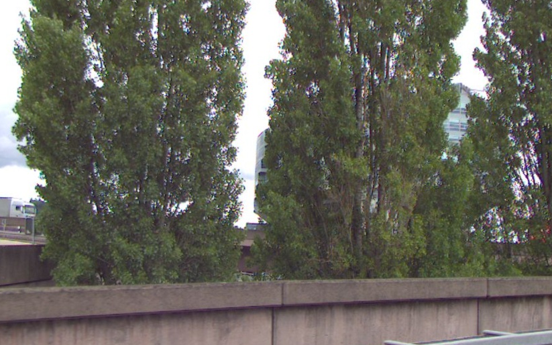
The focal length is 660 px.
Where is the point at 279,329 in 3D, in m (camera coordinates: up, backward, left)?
(-1.32, -5.73, -0.02)

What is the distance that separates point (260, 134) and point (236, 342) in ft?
59.8

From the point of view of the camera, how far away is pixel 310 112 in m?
20.7

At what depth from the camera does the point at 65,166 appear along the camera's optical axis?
15.1 m

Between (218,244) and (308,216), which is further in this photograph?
(308,216)

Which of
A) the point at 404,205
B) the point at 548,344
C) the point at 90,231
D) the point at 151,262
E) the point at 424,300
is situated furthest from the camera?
the point at 404,205

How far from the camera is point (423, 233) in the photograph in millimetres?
20932

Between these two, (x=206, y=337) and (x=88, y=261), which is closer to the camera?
(x=206, y=337)

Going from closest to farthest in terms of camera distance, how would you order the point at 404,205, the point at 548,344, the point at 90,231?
the point at 548,344 < the point at 90,231 < the point at 404,205

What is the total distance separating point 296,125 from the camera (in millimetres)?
20180

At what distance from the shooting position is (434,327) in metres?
7.10

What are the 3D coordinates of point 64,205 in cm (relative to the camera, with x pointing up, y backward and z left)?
(-74, -1528, 504)

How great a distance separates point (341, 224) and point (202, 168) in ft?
23.6

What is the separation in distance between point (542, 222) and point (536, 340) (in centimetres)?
2283

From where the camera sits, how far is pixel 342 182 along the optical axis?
20.3 m

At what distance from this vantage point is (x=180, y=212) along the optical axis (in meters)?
15.7

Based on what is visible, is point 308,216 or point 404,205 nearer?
point 404,205

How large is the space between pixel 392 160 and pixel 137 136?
853cm

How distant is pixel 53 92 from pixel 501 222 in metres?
16.1

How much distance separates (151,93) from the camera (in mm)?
14580

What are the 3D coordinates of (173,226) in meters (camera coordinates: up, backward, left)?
(-1.45, -18.27, 2.88)

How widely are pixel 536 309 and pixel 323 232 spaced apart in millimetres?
12958

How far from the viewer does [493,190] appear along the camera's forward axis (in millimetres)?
25541
